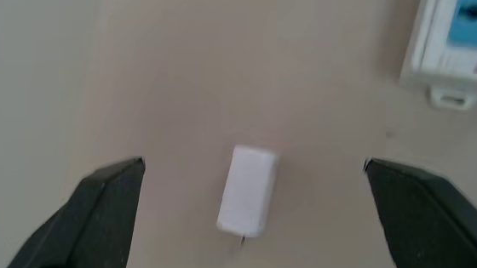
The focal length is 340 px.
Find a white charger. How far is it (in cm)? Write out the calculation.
Pixel: (253, 168)
Edge pixels: (238, 235), (257, 148)
Span in the image = √((257 - 238)² + (235 - 148)²) = 89 px
True span ≈ 4.8 cm
Distance = focal length · true span / span in the image = 340 · 4.8 / 89 = 18.3 cm
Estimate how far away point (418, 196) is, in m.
0.075
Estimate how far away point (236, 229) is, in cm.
18.3
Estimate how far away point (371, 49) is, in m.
0.192
